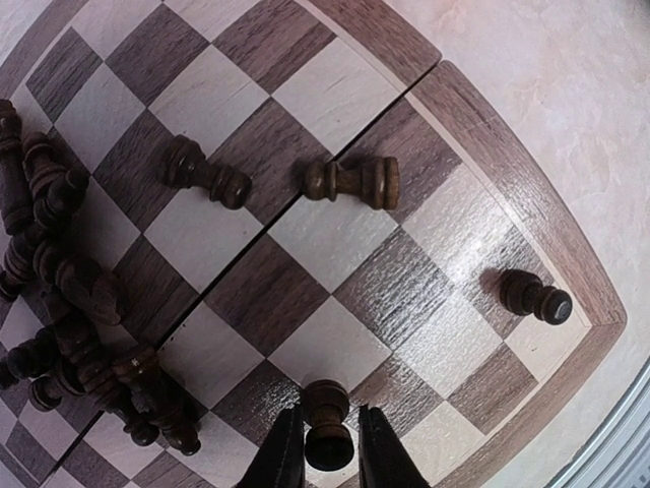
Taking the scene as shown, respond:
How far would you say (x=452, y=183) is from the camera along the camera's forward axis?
11.2 cm

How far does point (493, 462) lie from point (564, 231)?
0.331ft

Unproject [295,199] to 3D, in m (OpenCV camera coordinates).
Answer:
(-0.010, -0.014, 0.110)

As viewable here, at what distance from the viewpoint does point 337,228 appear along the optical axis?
11.1 centimetres

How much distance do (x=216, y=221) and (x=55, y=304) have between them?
0.063 m

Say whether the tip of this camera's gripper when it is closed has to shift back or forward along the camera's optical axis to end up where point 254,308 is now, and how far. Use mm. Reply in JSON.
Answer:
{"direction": "forward", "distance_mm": 18}

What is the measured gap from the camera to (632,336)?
150 mm

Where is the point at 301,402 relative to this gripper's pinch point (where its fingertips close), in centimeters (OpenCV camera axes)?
(-1.0, 0.3, 2.1)

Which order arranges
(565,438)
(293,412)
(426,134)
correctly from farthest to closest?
(565,438) → (426,134) → (293,412)

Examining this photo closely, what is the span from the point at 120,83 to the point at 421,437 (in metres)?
0.171

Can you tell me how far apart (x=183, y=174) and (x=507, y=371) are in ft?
0.433

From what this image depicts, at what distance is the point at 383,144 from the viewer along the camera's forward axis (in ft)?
0.359

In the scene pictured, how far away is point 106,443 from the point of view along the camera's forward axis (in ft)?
0.376

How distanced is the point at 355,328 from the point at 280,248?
0.035 m

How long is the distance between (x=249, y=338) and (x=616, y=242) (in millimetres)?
182

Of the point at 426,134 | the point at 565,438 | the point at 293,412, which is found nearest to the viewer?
the point at 293,412

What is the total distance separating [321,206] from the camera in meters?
0.110

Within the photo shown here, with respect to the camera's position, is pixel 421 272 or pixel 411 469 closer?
pixel 411 469

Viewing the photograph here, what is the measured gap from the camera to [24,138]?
103mm

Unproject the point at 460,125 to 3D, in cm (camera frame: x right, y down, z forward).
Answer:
(4.5, -4.0, 11.0)

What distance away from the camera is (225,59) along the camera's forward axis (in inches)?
4.12

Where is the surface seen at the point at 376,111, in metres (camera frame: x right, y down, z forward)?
(0.016, -0.042, 0.108)

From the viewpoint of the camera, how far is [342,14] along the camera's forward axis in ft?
0.344

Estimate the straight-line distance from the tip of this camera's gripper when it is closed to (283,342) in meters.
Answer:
0.031

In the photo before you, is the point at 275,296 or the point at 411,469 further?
the point at 275,296

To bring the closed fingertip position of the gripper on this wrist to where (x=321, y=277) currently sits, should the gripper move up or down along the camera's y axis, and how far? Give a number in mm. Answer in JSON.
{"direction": "up", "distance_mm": 41}

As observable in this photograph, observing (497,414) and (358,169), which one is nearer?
(358,169)
